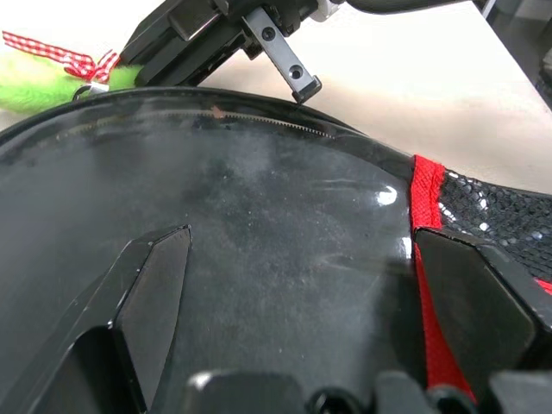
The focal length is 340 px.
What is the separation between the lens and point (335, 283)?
0.104m

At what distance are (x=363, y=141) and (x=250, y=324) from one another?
8.3 centimetres

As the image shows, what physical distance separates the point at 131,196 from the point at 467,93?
0.201m

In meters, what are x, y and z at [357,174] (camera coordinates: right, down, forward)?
(0.031, -0.013, 0.131)

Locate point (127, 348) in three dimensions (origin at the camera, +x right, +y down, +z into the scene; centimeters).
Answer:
(-2.7, 2.5, 6.1)

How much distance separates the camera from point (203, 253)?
109mm

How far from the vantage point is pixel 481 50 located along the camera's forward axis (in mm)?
252

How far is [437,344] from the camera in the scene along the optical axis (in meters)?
0.089

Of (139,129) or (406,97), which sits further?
(406,97)

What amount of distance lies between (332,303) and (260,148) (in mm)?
69

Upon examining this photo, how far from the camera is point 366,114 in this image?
184 millimetres

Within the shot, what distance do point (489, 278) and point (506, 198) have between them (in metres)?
0.069

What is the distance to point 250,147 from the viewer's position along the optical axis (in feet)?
0.455

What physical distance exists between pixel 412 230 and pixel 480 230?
25mm

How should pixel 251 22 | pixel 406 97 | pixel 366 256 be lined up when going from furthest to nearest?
pixel 406 97, pixel 251 22, pixel 366 256

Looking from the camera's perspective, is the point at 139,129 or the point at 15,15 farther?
the point at 15,15

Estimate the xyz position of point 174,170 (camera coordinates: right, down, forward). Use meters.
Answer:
(-0.039, -0.015, 0.133)

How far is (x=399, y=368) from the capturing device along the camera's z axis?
0.286 ft

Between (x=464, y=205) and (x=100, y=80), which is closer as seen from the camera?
(x=464, y=205)

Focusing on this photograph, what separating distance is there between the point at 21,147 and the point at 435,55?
0.829ft

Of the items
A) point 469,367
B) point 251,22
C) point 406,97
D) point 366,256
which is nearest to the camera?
point 469,367

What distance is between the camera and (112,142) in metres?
0.139

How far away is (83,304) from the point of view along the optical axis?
0.062 meters
